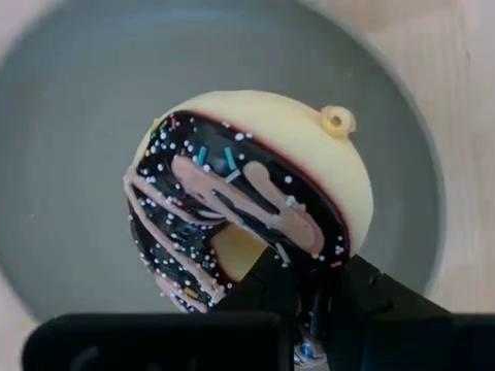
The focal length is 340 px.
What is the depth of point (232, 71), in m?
0.135
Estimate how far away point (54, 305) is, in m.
0.166
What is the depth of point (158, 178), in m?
0.092
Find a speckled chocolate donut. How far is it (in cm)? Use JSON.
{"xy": [235, 190], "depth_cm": 8.1}
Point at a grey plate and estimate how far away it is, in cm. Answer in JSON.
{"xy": [114, 58], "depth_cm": 13.6}
